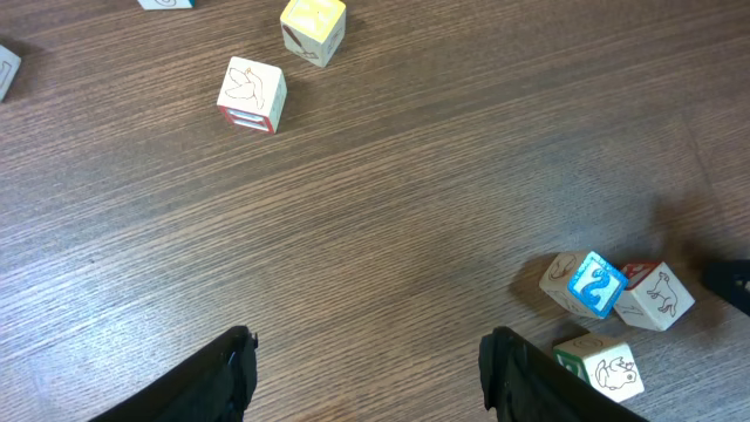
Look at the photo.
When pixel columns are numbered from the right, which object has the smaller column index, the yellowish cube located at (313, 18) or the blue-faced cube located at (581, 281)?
the blue-faced cube
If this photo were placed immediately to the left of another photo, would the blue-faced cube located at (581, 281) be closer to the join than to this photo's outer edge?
yes
